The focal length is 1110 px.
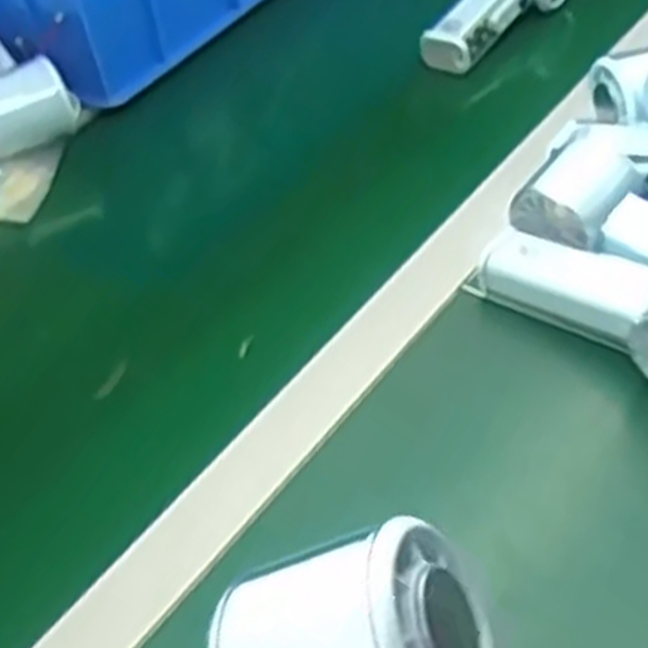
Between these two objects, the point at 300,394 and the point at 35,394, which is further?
the point at 35,394

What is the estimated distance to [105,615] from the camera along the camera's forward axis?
1.777ft

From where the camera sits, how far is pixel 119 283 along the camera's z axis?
864 mm

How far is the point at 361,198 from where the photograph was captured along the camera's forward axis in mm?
1055

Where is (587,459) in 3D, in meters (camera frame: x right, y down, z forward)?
(0.128, 0.066, 0.539)

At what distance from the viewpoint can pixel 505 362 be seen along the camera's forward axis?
60.1cm

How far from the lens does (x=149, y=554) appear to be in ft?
1.828

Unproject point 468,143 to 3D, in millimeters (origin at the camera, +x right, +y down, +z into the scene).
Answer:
(141, -175, 1065)

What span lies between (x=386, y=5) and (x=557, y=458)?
2.028ft

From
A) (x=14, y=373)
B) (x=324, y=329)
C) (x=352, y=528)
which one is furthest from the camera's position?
(x=324, y=329)

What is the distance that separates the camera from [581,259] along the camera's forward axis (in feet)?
1.922

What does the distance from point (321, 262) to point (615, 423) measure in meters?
0.512

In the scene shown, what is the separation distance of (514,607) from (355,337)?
0.213 meters

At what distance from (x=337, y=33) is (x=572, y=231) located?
486 mm

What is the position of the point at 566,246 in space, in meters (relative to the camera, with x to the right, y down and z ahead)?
(0.132, -0.042, 0.597)

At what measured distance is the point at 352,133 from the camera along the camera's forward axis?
3.421 ft

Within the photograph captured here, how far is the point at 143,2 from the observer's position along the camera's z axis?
823 mm

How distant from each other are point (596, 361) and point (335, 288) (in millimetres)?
476

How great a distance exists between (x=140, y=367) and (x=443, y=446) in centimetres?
35.9

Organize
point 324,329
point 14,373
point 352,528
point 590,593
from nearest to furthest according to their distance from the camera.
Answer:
1. point 590,593
2. point 352,528
3. point 14,373
4. point 324,329

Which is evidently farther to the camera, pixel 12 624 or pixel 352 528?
pixel 12 624

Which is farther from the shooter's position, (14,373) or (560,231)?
(14,373)

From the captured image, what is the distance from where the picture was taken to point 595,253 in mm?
584
